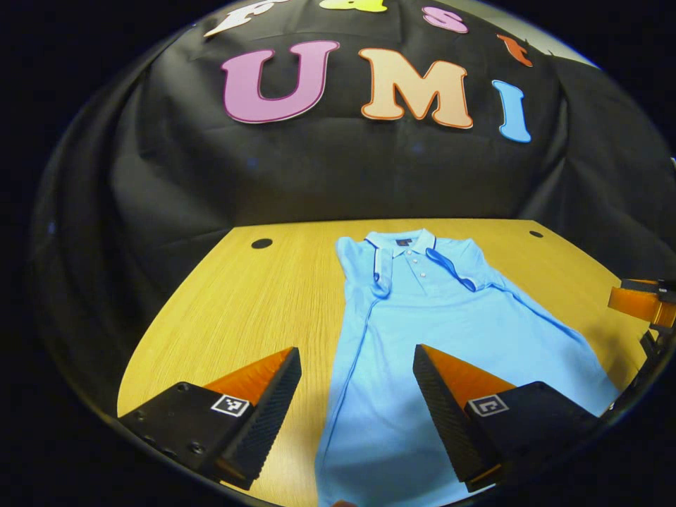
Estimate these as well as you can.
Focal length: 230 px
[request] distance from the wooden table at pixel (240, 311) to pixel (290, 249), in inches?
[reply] About 8.1in.
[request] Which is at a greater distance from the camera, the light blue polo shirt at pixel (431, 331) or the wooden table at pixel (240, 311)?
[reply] The wooden table.
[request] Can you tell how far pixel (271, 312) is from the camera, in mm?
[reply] About 303mm.
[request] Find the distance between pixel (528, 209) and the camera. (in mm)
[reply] About 603mm.
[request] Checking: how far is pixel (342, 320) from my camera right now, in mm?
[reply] About 275mm.
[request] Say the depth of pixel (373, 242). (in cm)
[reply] About 46.8cm.
